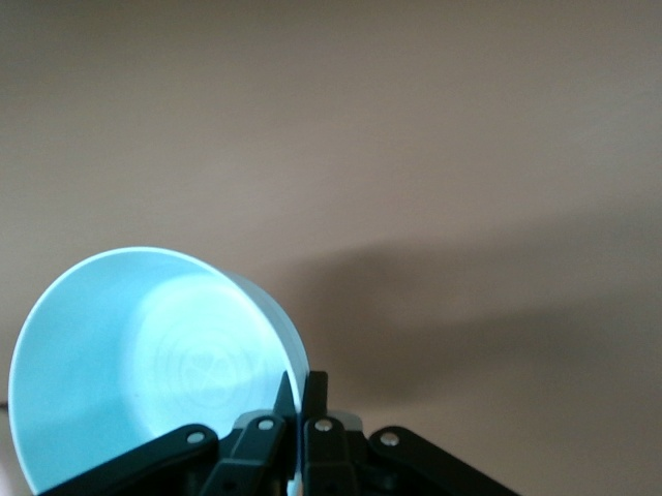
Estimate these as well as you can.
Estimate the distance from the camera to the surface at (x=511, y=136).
28.4cm.
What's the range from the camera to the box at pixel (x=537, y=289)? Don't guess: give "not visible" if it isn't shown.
not visible
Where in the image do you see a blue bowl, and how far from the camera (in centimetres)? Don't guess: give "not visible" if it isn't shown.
(x=146, y=362), 18.2cm
